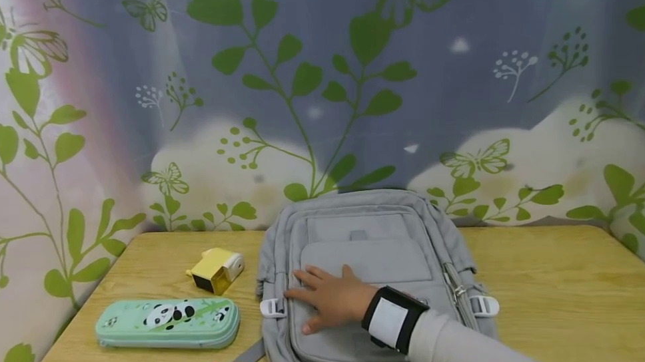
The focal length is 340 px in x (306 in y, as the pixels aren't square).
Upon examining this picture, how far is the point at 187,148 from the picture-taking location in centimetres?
61.1

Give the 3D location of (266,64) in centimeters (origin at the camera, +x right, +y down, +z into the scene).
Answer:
(-8.7, -20.0, 50.3)

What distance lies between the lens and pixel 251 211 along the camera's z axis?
71.3 centimetres

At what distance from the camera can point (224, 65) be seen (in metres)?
0.504

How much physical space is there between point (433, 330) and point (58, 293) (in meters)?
0.577

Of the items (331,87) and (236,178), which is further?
(236,178)

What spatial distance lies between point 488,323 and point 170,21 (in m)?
0.659

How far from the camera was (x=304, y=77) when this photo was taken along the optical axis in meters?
0.522

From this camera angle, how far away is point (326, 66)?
1.700 feet

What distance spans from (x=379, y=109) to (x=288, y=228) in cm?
29.9

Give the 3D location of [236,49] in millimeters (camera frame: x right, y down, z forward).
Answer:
(-131, -222, 491)

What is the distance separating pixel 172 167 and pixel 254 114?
0.217 meters

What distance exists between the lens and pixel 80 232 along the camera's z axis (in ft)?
1.966

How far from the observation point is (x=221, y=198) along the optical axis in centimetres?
69.4

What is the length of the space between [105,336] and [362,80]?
59.7 centimetres

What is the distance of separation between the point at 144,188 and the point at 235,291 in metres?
0.318

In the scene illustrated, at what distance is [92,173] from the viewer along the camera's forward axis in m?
0.623

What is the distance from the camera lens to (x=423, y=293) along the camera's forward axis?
522mm

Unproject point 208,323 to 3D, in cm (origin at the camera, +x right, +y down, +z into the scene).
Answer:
(-17.1, 23.8, 50.3)

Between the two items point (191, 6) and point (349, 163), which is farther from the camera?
point (349, 163)
